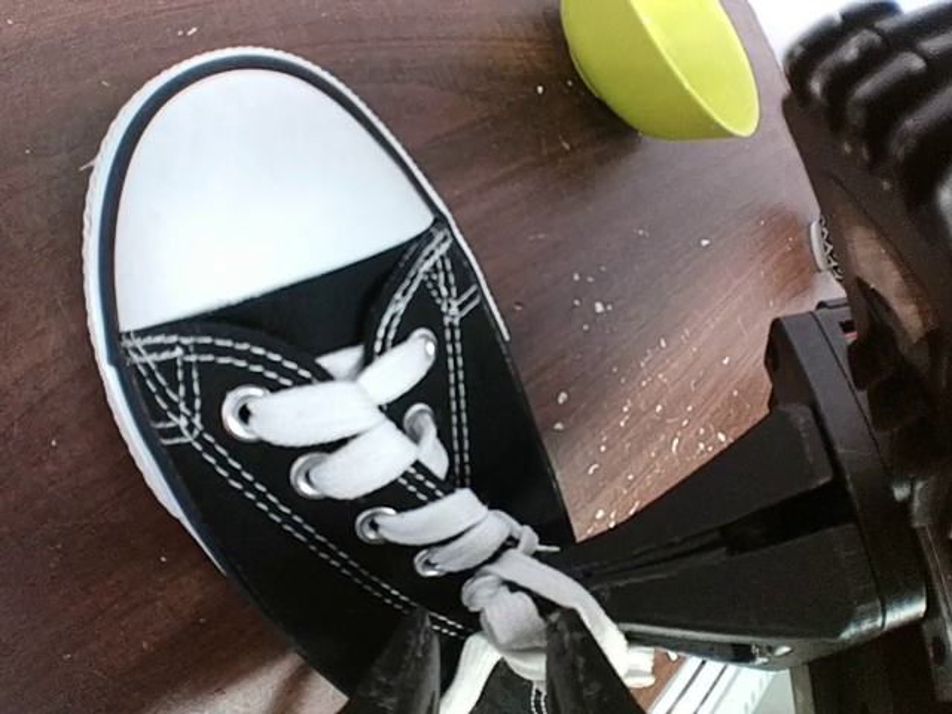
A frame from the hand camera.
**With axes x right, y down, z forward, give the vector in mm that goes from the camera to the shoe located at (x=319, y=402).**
(-28, 5, 80)

